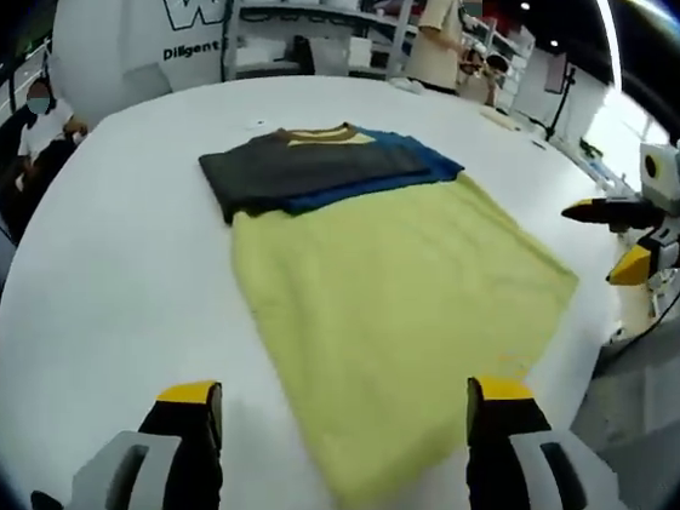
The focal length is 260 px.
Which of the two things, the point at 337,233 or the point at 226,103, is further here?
the point at 226,103

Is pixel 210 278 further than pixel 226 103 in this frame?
No

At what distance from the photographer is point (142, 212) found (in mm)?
219

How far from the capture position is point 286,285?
0.182 m

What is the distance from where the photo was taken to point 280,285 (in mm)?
182

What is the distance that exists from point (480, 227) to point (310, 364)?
24.9 centimetres

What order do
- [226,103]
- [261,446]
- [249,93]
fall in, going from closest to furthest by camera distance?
1. [261,446]
2. [226,103]
3. [249,93]

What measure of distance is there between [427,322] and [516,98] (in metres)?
5.233

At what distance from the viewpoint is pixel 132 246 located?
187 millimetres

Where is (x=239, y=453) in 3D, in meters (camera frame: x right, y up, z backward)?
(-0.057, -0.109, -0.103)

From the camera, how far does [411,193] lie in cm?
29.6

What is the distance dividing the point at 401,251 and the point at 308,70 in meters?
1.883

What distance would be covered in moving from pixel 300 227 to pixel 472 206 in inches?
8.93

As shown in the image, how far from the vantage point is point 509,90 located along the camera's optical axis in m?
3.053

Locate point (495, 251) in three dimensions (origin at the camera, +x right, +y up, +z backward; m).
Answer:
(0.172, 0.006, -0.250)

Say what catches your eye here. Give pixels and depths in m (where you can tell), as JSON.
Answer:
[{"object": "white table", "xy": [109, 281]}, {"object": "yellow T-shirt", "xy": [401, 293], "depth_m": 0.193}, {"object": "seated person", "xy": [43, 118]}, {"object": "standing person", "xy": [445, 33]}]

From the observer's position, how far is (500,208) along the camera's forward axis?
30.7 cm

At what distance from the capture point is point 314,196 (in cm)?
25.5
